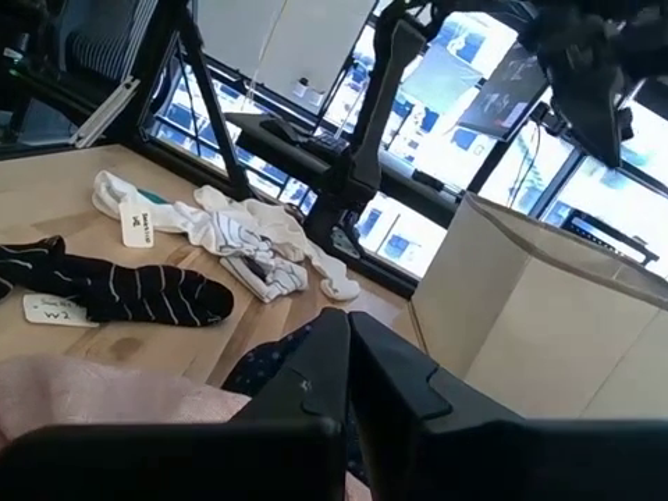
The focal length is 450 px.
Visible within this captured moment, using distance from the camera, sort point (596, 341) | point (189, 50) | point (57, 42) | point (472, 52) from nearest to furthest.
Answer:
1. point (596, 341)
2. point (189, 50)
3. point (57, 42)
4. point (472, 52)

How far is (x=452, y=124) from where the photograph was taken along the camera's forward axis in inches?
131.27

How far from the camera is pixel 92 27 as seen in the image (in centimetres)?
235.1

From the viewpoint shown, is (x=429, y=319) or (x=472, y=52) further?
(x=472, y=52)

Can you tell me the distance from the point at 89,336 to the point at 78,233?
0.503ft

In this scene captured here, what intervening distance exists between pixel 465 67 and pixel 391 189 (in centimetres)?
247.6

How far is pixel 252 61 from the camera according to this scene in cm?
342.1

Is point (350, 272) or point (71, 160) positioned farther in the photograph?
point (350, 272)

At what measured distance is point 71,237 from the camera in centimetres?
42.2

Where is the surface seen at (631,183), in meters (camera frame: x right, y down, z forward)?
(2.220, -0.505, 3.460)

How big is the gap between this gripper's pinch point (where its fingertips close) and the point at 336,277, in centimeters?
56.3

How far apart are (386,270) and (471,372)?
1.109 ft

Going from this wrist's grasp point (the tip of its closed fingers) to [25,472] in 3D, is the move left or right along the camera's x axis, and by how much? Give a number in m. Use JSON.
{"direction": "left", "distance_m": 0.030}

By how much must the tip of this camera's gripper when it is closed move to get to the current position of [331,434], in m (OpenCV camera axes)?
(-0.006, -0.004, -0.074)

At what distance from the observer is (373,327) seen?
0.306 ft

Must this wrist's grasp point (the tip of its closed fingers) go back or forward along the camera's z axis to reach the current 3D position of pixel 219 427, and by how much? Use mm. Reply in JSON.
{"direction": "back", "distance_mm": 74}

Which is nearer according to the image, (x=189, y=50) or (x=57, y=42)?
(x=189, y=50)

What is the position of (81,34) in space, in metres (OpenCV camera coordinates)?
(-1.343, -1.151, 2.321)

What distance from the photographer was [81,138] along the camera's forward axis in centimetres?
65.1

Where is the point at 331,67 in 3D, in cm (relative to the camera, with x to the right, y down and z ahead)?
(-1.8, -135.6, 334.3)

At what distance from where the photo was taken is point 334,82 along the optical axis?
336.8 cm

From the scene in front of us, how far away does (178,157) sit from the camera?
29.89 inches

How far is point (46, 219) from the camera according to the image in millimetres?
425

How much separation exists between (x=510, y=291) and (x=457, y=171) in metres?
3.10

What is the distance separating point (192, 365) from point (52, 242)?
0.16m

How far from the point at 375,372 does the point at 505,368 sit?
17.84 inches

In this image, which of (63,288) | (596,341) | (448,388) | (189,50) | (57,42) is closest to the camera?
(448,388)
